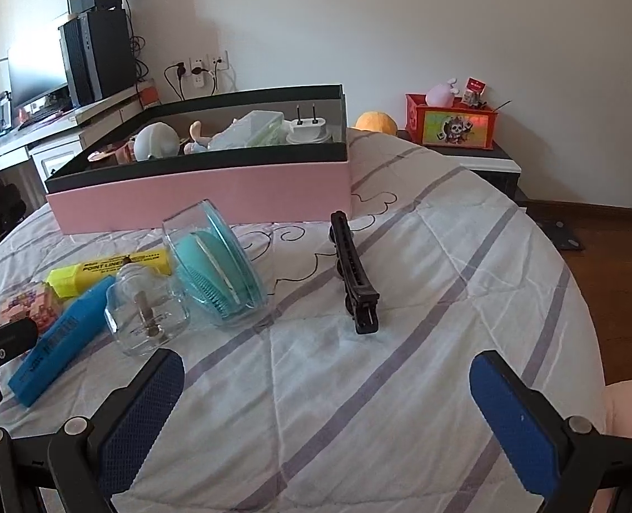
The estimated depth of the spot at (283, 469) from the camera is 0.112 meters.
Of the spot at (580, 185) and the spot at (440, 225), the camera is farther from the spot at (580, 185).
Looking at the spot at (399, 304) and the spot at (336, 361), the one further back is the spot at (399, 304).
